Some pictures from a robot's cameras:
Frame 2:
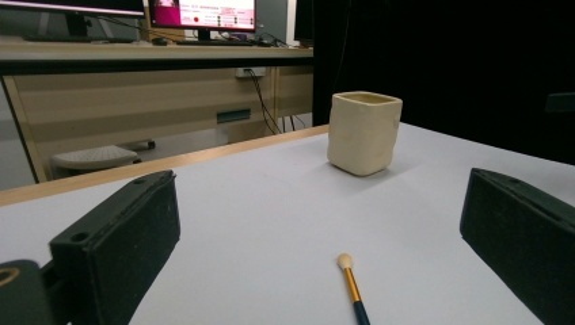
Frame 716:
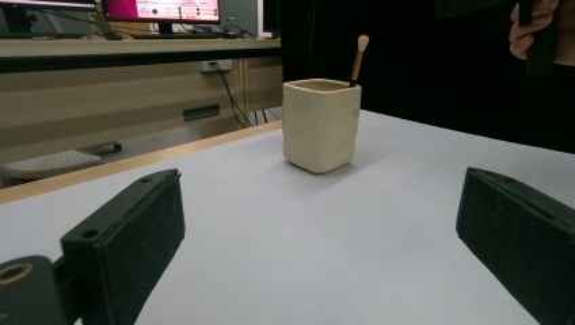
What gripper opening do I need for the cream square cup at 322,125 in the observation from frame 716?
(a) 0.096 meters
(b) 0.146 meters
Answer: a
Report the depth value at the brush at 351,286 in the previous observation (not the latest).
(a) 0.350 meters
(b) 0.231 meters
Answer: b
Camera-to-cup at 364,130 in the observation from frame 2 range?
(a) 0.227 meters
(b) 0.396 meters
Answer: b
